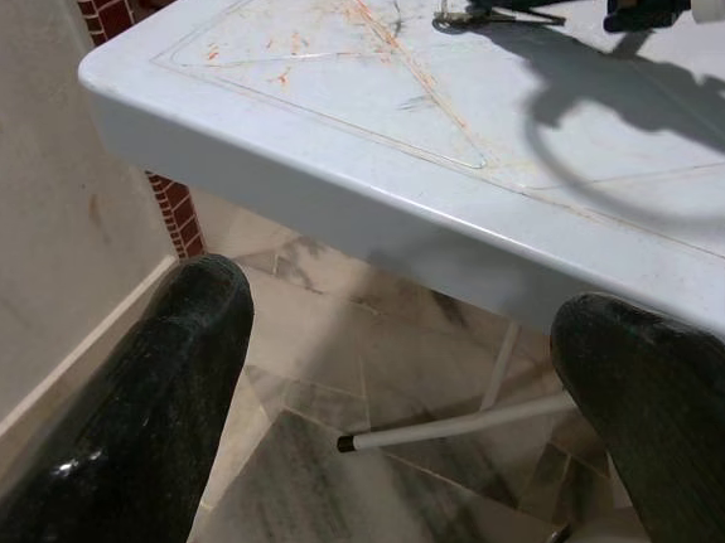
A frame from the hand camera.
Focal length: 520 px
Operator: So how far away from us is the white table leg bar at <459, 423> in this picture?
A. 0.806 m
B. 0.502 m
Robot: A
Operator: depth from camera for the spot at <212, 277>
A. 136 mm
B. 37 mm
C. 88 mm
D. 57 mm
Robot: C
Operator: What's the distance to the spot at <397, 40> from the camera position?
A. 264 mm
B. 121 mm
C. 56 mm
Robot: A
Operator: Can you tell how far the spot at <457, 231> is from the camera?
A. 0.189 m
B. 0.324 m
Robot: A
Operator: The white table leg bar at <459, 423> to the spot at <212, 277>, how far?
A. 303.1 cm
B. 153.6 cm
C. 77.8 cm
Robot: C
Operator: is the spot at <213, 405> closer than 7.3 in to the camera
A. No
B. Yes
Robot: B
